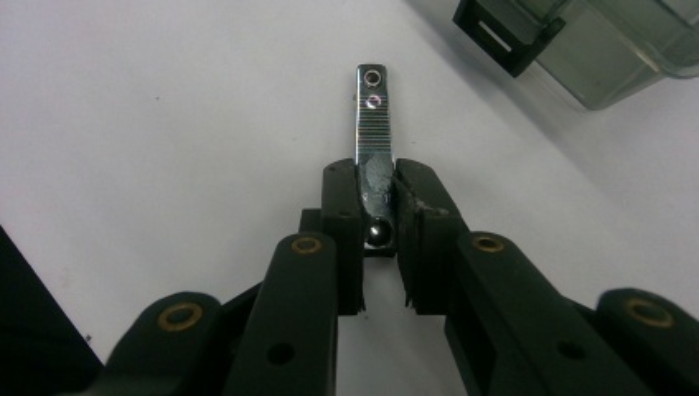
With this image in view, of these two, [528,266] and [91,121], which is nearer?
[528,266]

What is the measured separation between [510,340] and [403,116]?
0.255 feet

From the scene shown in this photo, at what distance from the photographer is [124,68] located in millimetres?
123

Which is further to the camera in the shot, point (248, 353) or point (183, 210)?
point (183, 210)

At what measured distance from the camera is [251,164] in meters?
0.116

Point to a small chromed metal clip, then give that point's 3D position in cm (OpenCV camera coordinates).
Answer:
[373,131], at (0.6, -1.8, 9.5)

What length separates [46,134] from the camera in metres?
0.123

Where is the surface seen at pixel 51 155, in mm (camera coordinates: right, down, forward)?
(-102, -14, 122)

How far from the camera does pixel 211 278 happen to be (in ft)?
0.372

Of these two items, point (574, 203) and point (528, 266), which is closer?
point (528, 266)

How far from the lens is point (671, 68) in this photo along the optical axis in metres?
0.074

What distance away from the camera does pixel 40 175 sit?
122mm

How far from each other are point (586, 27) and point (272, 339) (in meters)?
0.094

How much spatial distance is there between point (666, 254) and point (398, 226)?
82 mm

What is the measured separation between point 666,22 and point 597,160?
0.153ft

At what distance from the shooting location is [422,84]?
11.4 centimetres

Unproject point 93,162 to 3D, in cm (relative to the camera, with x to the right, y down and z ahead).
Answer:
(-8.7, -1.2, 12.1)

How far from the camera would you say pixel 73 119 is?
0.123 metres
